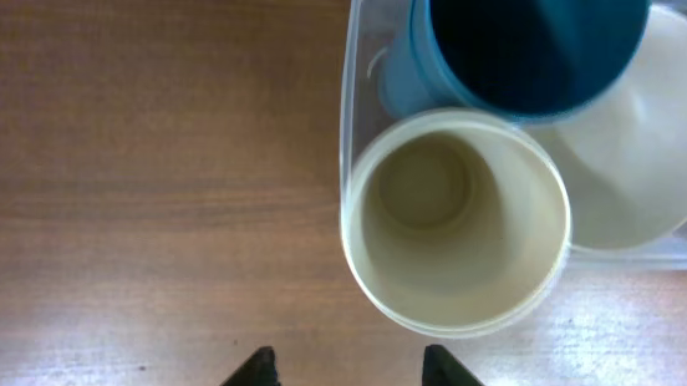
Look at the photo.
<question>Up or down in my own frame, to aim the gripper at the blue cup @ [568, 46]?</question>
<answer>up</answer>
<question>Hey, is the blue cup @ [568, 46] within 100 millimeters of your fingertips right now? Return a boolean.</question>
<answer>false</answer>
